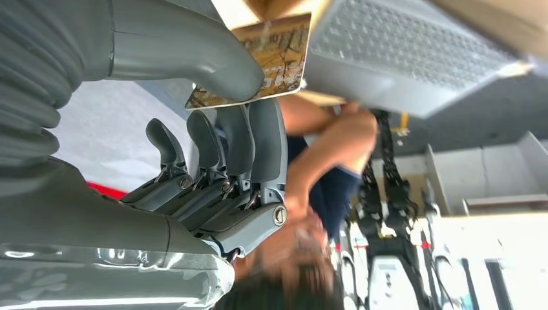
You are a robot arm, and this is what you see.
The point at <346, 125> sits 26 in from the camera.
